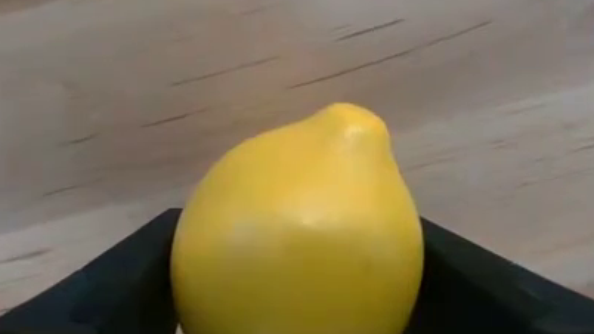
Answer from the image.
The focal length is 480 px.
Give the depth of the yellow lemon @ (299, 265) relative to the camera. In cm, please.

The depth of the yellow lemon @ (299, 265) is 7.8 centimeters.

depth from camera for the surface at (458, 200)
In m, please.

Seen from the camera, the surface at (458, 200) lies at a depth of 0.110 meters.

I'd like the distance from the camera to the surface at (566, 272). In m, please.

From where the picture was taken, the surface at (566, 272) is about 0.126 meters away.

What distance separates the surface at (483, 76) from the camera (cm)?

The surface at (483, 76) appears at a camera distance of 9.7 centimeters.

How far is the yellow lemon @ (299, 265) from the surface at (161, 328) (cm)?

Going straight from the yellow lemon @ (299, 265) to the surface at (161, 328) covers 2.8 centimeters.

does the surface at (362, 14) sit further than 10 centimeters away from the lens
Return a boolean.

false

